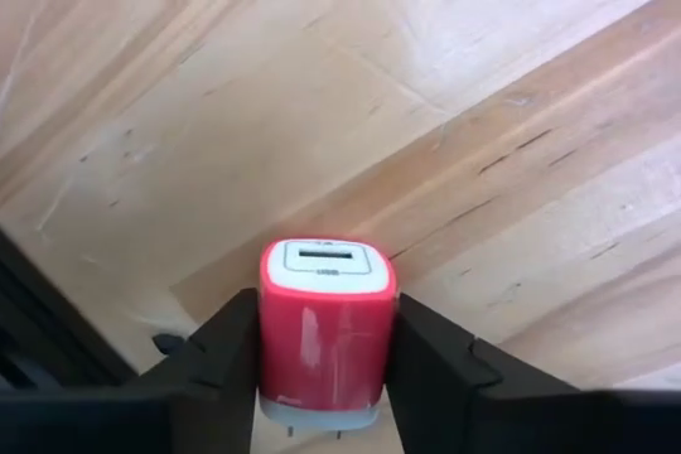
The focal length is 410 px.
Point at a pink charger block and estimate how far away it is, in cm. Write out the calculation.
Pixel: (328, 285)
Edges: (328, 240), (328, 429)
Apparent size = 429 - 240 = 189 px
True size: about 4.2 cm
Distance from the camera = focal length * true size / apparent size = 410 * 4.2 / 189 = 9.1 cm
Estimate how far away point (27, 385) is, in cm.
10.7
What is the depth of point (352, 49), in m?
0.081
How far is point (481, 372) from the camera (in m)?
0.062
